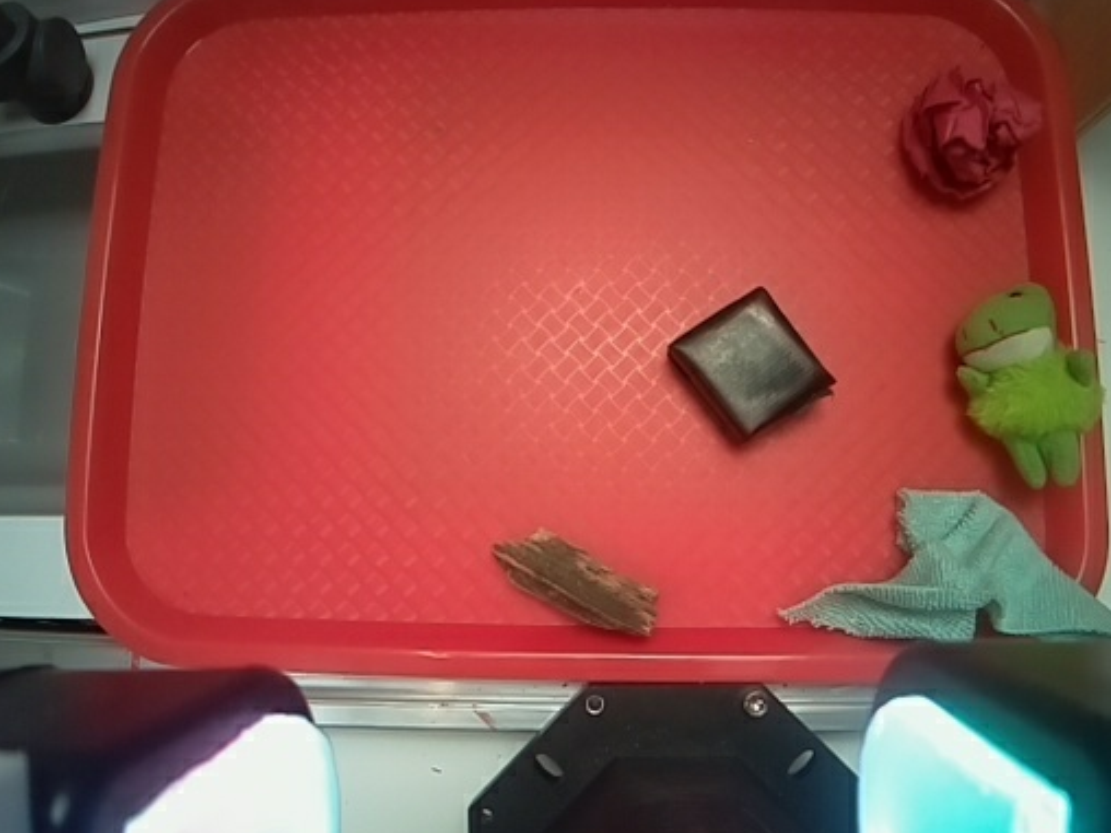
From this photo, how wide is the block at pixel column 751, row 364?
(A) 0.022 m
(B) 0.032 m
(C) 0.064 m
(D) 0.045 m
(D) 0.045 m
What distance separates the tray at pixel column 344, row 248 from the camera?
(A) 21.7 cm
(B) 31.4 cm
(B) 31.4 cm
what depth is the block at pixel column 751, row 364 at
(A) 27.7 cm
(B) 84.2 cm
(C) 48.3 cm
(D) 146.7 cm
(A) 27.7 cm
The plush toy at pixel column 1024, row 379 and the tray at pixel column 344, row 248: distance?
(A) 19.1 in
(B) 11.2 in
(B) 11.2 in
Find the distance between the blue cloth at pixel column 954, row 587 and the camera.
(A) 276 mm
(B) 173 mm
(A) 276 mm
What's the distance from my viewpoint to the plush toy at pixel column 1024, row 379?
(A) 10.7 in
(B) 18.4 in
(A) 10.7 in
